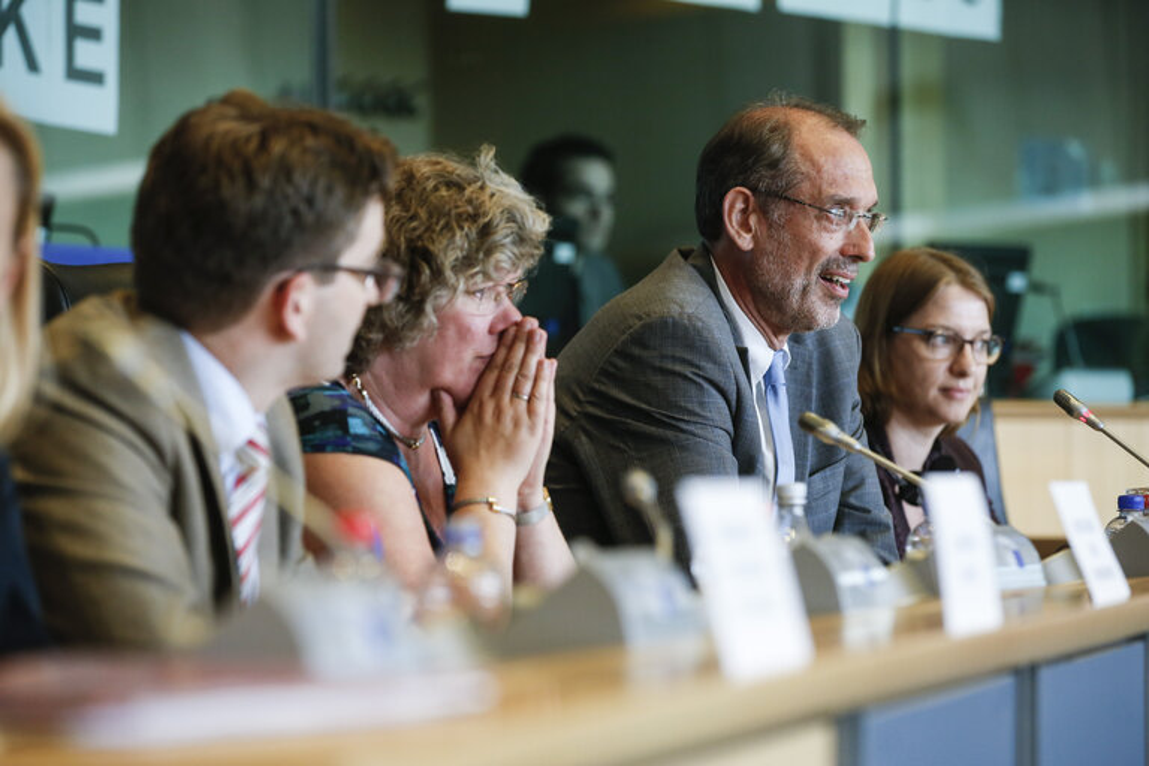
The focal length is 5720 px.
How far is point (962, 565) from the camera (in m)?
5.335
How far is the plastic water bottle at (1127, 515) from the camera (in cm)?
578.6
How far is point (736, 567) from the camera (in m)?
4.369
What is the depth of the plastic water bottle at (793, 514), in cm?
549.9
